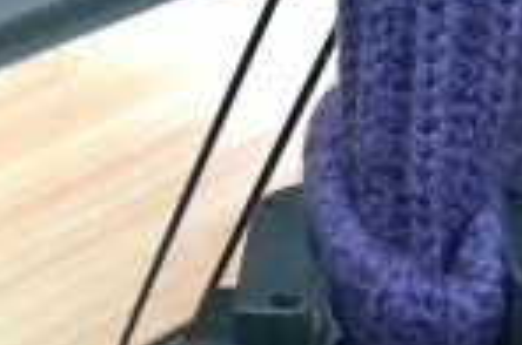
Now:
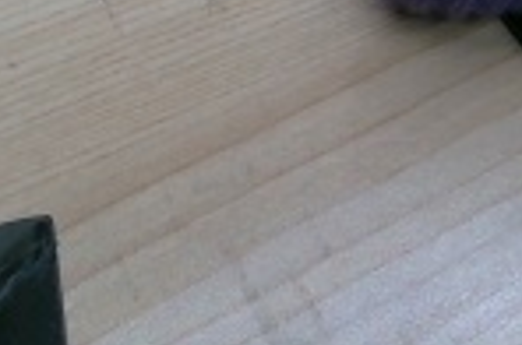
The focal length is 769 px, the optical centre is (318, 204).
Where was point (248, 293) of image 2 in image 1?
out of view
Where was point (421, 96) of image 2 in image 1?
out of view
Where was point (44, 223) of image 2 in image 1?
on the gripper
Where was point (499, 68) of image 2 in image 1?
out of view
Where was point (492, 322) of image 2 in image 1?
out of view
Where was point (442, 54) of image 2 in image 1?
out of view
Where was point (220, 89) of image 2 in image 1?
out of view
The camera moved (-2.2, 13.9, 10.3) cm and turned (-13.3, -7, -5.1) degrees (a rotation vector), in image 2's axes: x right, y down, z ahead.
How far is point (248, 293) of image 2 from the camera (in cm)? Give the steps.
In image 1: out of view, so can't triangulate
Depth by eye ≈ 14.2 cm
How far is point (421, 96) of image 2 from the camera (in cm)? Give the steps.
In image 1: out of view, so can't triangulate
Depth by eye ≈ 16.0 cm
